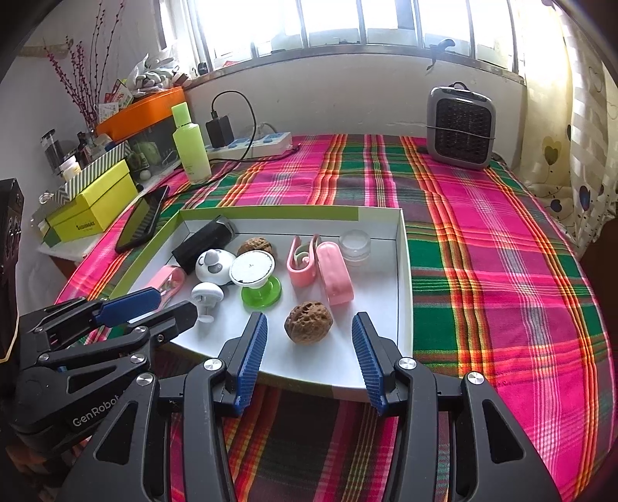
Operator: would the walnut be more than 70 millimeters across
True or false?
Robot: False
Operator: Which one is closer to the lens, the walnut or the white mushroom-shaped knob, in this image?
Robot: The walnut
